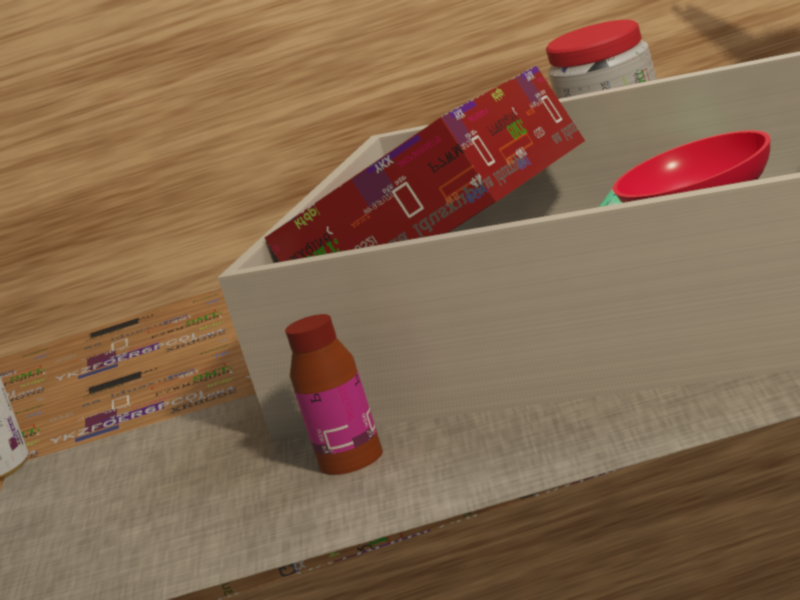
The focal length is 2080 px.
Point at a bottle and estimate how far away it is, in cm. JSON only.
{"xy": [331, 397], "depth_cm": 129.8}
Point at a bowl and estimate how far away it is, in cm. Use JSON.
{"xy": [697, 166], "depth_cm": 138.8}
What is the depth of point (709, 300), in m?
1.264
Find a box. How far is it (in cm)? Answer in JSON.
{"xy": [439, 173], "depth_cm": 135.8}
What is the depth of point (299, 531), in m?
1.249
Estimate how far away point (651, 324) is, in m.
1.283
